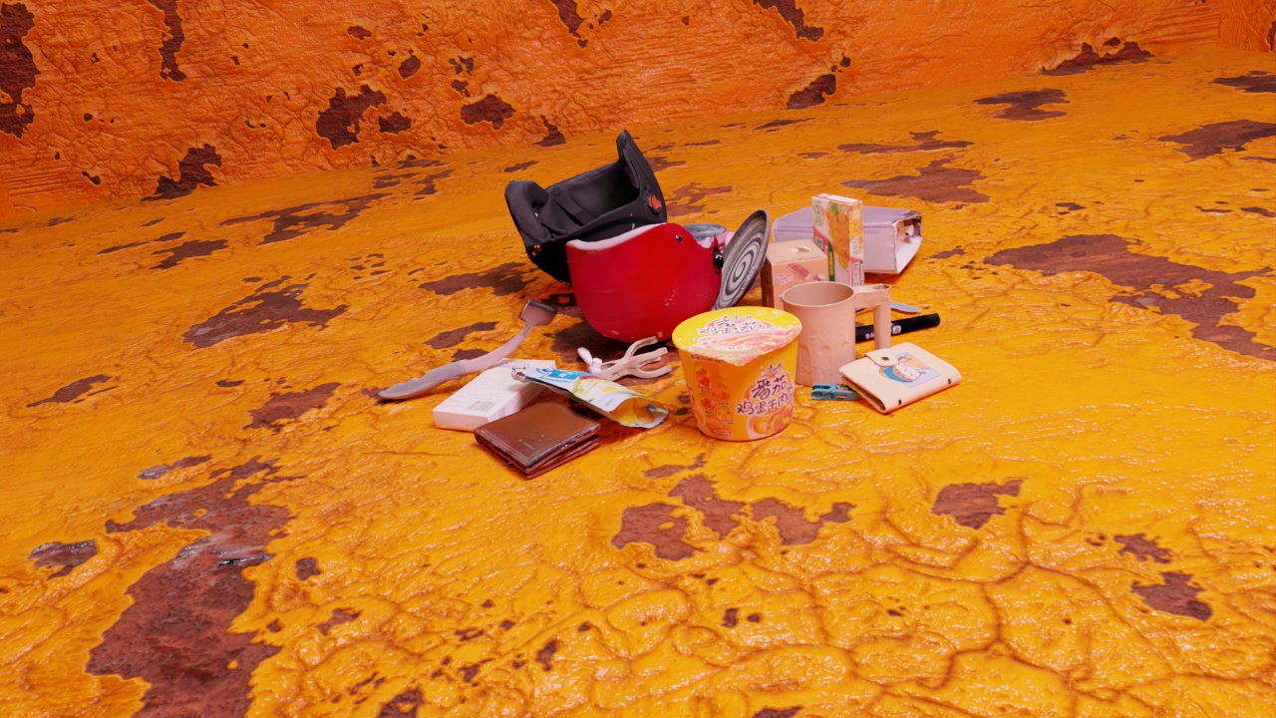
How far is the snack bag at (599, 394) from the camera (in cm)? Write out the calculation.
Opposite edges: (523, 366), (660, 423)
Actual size: about 17.4 cm
Size in pixels = sqrt((660 - 523)^2 + (423 - 366)^2) = 148 px
Focal length: about 910 px
Depth = focal length * actual size / size in pixels = 910 * 17.4 / 148 = 107.0 cm
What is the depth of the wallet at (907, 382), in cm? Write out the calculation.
Opposite edges: (839, 369), (961, 380)
Actual size: about 13.7 cm
Size in pixels = sqrt((961 - 839)^2 + (380 - 369)^2) = 122 px
Depth = focal length * actual size / size in pixels = 910 * 13.7 / 122 = 102.2 cm
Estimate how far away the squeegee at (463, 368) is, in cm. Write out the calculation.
Opposite edges: (397, 399), (550, 306)
Actual size: about 23.1 cm
Size in pixels = sqrt((550 - 397)^2 + (399 - 306)^2) = 179 px
Depth = focal length * actual size / size in pixels = 910 * 23.1 / 179 = 117.4 cm
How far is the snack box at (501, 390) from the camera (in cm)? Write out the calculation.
Opposite edges: (434, 423), (555, 364)
Actual size: about 16.7 cm
Size in pixels = sqrt((555 - 434)^2 + (423 - 364)^2) = 135 px
Depth = focal length * actual size / size in pixels = 910 * 16.7 / 135 = 112.6 cm
